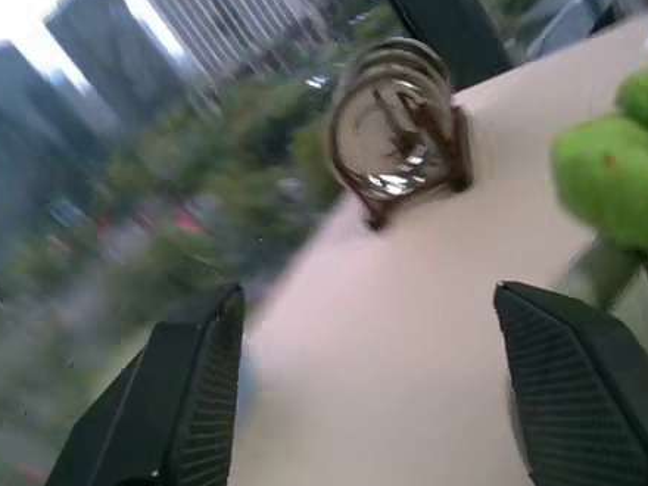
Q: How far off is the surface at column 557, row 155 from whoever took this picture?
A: approx. 18.0 cm
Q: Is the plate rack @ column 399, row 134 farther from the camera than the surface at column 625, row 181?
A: yes
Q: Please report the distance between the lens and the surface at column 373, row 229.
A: approx. 58.1 cm
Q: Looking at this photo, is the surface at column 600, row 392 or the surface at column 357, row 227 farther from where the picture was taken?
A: the surface at column 357, row 227
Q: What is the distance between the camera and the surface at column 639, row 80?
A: approx. 18.7 cm
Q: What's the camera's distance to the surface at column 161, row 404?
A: approx. 6.5 cm
